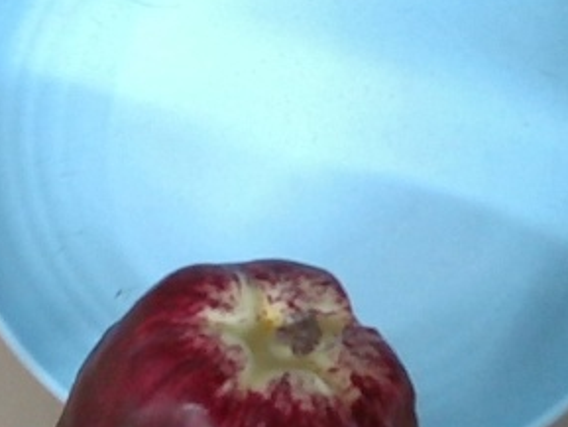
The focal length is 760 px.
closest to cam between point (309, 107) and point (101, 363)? Point (101, 363).
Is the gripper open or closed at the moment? I can't tell, because no part of the gripper is visible in the photo.
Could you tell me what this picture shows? It shows a dark red apple with a pale yellowish end and a brown spot, seen up close against a round, light blue dish or similar surface.
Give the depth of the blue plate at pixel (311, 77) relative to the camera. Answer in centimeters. 21.1 cm.
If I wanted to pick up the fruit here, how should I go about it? Grip it gently around its sides so you don't bruise it.
